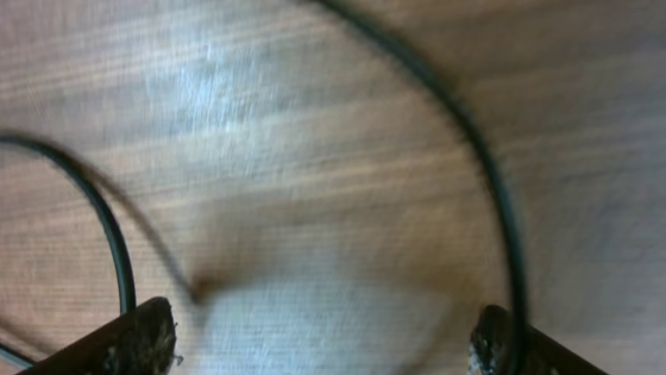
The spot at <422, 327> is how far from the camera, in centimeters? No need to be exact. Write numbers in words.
ten centimetres

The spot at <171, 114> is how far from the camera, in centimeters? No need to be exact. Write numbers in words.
nine centimetres

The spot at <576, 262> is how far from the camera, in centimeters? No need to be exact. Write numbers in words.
nine centimetres

